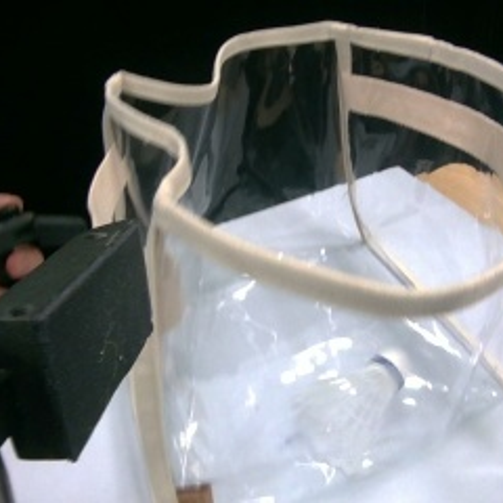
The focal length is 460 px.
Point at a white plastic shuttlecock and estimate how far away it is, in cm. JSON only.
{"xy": [344, 403], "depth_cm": 32.0}
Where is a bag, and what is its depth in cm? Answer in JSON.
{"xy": [390, 181], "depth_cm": 54.7}
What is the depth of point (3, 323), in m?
0.064
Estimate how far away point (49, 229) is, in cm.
36.1
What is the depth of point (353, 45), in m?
0.336
